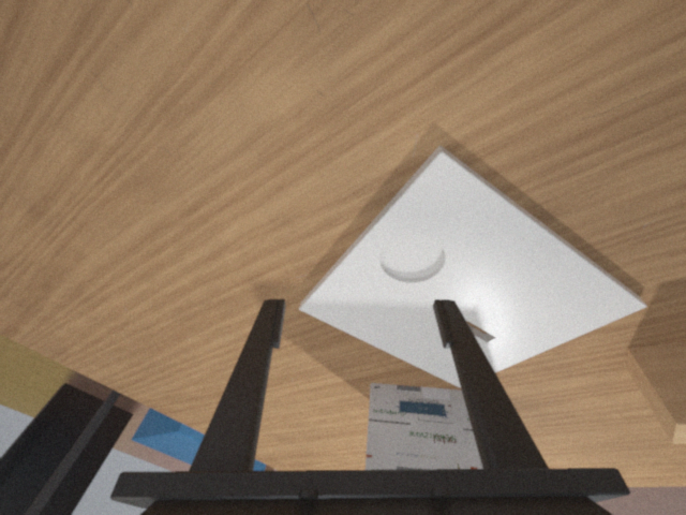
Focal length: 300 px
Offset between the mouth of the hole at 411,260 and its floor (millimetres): 5
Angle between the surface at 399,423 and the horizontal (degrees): 90
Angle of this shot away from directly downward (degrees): 42
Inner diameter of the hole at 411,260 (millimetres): 42
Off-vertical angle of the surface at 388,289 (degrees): 90
